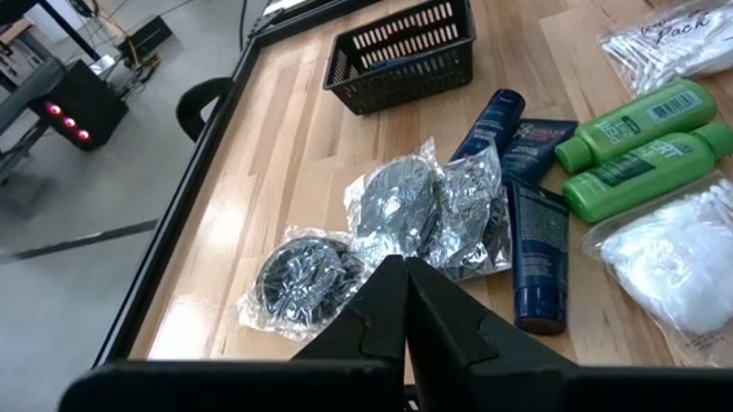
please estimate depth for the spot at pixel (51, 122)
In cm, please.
307.7 centimeters
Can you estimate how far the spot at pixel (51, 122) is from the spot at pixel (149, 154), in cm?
96.1 centimeters
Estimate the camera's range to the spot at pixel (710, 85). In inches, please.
12.0 inches
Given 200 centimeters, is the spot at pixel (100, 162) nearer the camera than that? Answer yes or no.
no
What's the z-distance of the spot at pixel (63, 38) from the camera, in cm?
385.5 centimeters
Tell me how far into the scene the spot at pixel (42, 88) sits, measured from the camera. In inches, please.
122.7 inches
